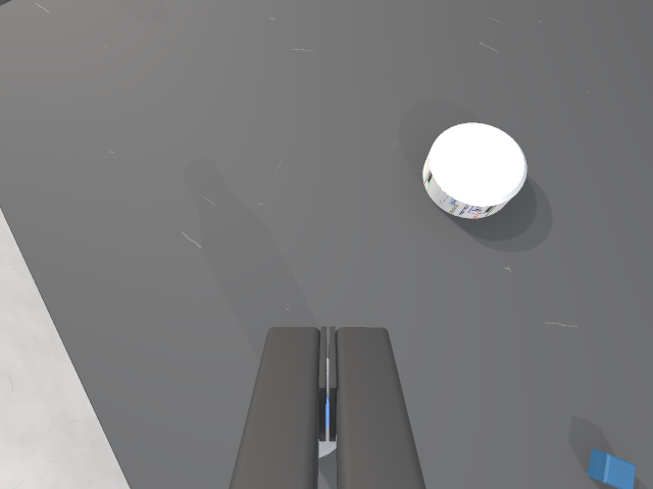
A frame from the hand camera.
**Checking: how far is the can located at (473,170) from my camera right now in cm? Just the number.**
31.5

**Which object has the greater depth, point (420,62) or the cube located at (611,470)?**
point (420,62)

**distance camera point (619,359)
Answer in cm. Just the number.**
29.4

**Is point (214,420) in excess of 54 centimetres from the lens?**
no

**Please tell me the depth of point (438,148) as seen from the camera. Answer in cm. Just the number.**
32.3

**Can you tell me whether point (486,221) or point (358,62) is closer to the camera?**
point (486,221)

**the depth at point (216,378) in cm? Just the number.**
29.9

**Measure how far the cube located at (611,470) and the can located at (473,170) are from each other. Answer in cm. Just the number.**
24.1

